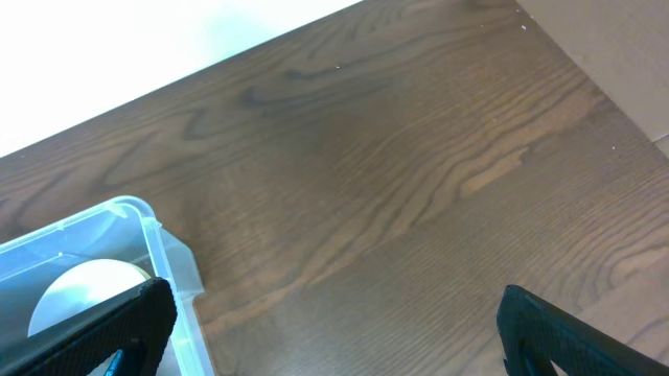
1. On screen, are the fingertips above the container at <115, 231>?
No.
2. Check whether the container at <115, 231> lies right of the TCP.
No.
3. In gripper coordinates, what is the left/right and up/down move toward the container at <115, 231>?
Left 21.0 centimetres; down 10.3 centimetres.
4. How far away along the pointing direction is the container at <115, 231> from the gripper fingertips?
20.4 centimetres.
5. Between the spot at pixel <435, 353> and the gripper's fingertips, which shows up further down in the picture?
The spot at pixel <435, 353>.
